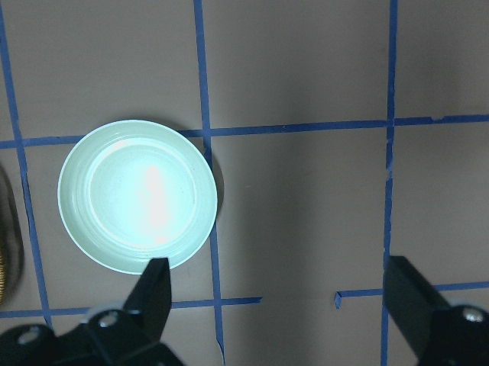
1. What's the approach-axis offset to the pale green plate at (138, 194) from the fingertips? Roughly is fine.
30 cm
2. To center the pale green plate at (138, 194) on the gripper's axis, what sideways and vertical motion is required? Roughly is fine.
left 16 cm / down 4 cm
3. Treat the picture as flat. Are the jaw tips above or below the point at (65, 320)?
above
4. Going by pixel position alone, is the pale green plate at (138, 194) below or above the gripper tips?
above
